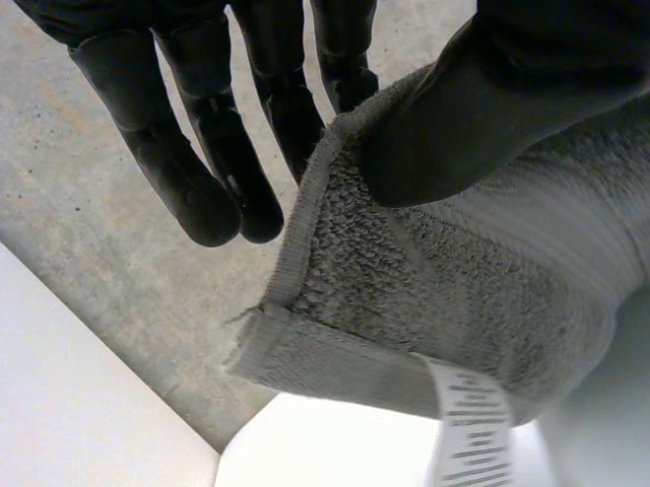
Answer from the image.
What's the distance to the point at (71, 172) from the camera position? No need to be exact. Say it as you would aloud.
Sixty-five centimetres.
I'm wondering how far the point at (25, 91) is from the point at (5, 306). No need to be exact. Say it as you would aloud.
Thirty-five centimetres.
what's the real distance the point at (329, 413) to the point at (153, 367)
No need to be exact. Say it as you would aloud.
Thirty-three centimetres.
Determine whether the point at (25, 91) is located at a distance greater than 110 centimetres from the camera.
No.
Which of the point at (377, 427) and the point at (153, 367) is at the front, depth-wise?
The point at (377, 427).
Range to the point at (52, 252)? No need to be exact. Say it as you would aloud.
Sixty-five centimetres.
